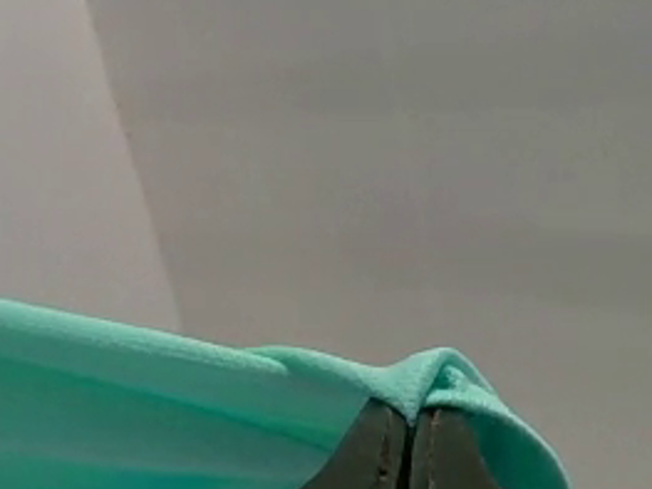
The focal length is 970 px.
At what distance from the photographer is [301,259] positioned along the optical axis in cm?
110.1

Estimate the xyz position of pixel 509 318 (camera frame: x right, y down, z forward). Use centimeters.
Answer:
(18.5, 7.5, 96.4)

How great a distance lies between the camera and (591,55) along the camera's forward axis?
816 mm

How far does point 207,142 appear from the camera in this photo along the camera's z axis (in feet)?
3.670

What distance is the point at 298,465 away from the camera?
16.7 centimetres

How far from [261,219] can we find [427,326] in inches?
8.91

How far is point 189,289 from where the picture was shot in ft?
4.035

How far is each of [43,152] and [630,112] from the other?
632 millimetres

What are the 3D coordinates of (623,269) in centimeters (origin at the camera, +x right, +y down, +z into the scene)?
(27.4, 2.2, 86.9)

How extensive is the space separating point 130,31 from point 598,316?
601mm

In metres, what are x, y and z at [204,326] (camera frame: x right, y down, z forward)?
(-0.148, 0.103, 1.239)

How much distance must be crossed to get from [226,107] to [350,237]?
19.4 centimetres

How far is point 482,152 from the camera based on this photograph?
0.914 metres

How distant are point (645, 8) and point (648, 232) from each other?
0.640 feet

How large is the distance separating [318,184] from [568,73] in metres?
0.316

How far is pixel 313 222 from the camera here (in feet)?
3.504

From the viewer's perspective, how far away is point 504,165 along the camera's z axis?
35.59 inches

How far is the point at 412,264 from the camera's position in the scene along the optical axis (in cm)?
101.2
